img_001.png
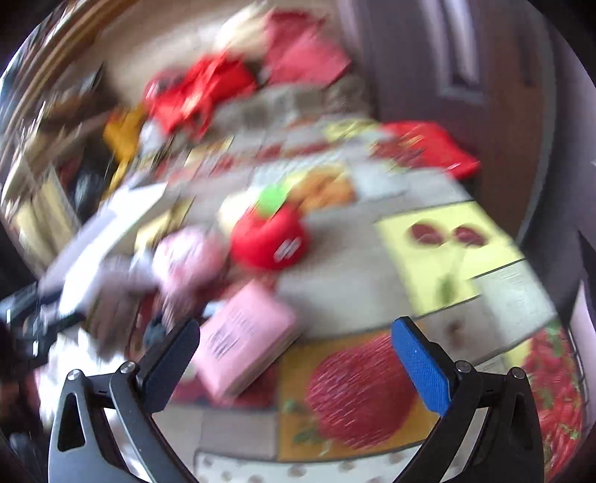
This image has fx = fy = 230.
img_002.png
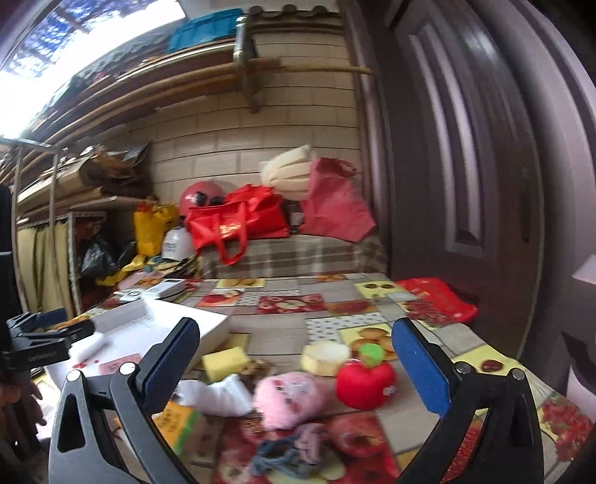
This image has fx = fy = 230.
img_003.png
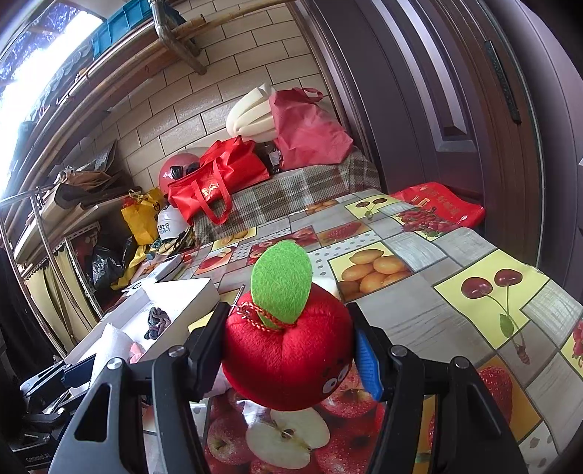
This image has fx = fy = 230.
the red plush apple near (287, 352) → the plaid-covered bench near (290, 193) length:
747 mm
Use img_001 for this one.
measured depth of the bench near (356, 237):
212 mm
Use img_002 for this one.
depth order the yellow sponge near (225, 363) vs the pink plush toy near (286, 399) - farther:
The yellow sponge
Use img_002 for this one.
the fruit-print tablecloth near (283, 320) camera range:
446 mm
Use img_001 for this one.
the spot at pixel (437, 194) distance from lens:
229 mm
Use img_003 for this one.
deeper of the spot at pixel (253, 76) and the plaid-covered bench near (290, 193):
The spot at pixel (253, 76)
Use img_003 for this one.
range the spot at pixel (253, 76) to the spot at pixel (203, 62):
313 mm
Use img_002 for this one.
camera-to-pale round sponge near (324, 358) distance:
275 mm
